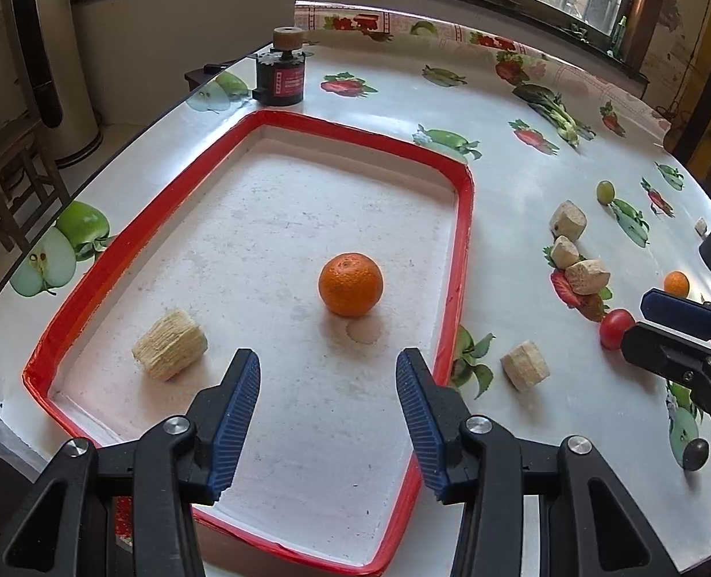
1. distance camera pixel (340, 444)
Give it in inches. A rough figure will do. Just the number.
7
2. distance from pixel (340, 436) to the black canister seen at (279, 81) (inches)? A rough figure will do. Just the number.
14
3. Which is closer: pixel (488, 6), the black canister seen at (279, 81)?
black canister seen at (279, 81)
